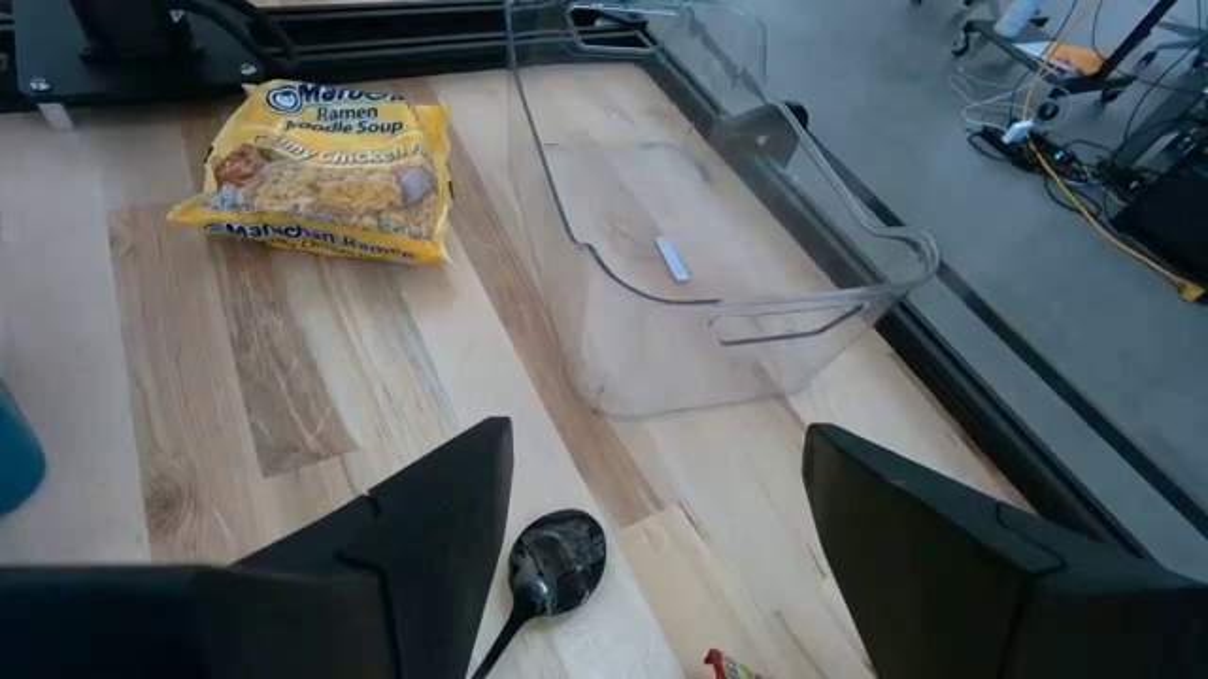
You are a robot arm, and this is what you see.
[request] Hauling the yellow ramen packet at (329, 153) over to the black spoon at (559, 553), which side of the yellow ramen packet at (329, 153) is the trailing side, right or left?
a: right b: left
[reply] b
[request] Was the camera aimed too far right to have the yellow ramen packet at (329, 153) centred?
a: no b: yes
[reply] b
